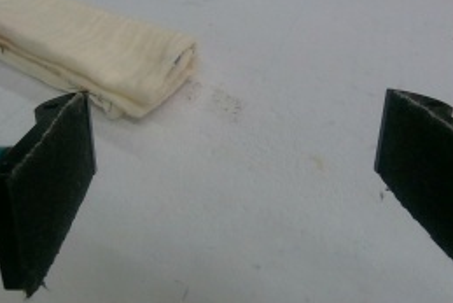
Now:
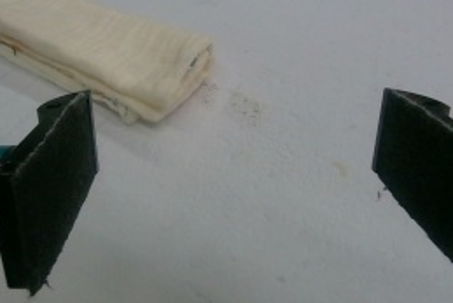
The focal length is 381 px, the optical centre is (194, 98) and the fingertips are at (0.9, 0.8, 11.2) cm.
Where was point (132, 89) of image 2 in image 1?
[117, 86]
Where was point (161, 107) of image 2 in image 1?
[145, 103]
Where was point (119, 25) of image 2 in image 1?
[106, 24]
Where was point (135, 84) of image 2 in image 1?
[120, 81]
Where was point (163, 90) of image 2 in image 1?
[147, 86]
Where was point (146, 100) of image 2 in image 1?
[130, 97]
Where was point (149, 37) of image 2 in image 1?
[135, 36]
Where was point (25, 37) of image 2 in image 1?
[13, 35]
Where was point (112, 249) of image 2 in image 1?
[95, 239]
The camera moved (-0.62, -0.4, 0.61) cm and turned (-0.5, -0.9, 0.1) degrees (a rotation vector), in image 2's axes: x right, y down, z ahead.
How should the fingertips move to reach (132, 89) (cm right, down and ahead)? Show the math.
Same point in image 1: (117, 86)
Lens distortion: small
Corrected for the turn = (117, 86) rotated by (0.5, 0.9, -0.1) degrees = (123, 83)
Parallax in x = 123 - 132 = -9 px, too small to triangulate
Depth: about 20.4 cm
Right of the camera = (x - centre x) * depth / focal length = (132 - 194) * 20.4 / 381 = -3.3 cm
Down from the camera = (y - centre y) * depth / focal length = (89 - 98) * 20.4 / 381 = -0.5 cm
From the fingertips = (right, down, depth) - fingertips = (-3.3, -0.5, 20.4) - (0.9, 0.8, 11.2) = (-4.2, -1.3, 9.2) cm
Between the fingers? no
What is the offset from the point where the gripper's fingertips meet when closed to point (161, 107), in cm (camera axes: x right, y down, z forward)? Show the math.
Same point in image 1: (145, 103)
Lens distortion: small
Corrected for the turn = (145, 103) rotated by (0.5, 0.9, -0.1) degrees = (151, 100)
Parallax in x = 151 - 161 = -10 px
Pixels from centre = 151 - 194 = -43 px
Depth = (focal length * move right - pixels from centre * move ahead) / parallax = (381 * (-0.62) - (-43) * 0.61) / (-10) = (-236.22 - (-26.23)) / (-10) = -209.99 / (-10) = 21.0 cm
Right of the camera = (x - centre x) * depth / focal length = (161 - 194) * 21.0 / 381 = -1.8 cm
Down from the camera = (y - centre y) * depth / focal length = (107 - 98) * 21.0 / 381 = 0.5 cm
From the fingertips = (right, down, depth) - fingertips = (-1.8, 0.5, 21.0) - (0.9, 0.8, 11.2) = (-2.7, -0.3, 9.8) cm
Between the fingers? no
